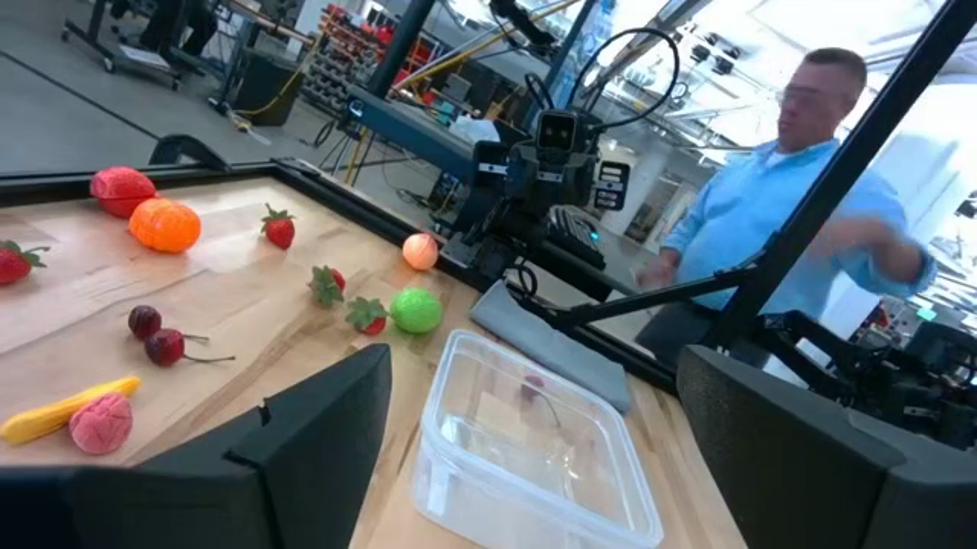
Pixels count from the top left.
With respect to the fingertips, the red toy strawberry at <19, 260> shows up on the left side of the frame.
The red toy strawberry at <19, 260> is the target; the vertical direction the cherry at <164, 343> needs to travel in the image is up.
With respect to the fingertips, the cherry at <164, 343> shows up on the left side of the frame.
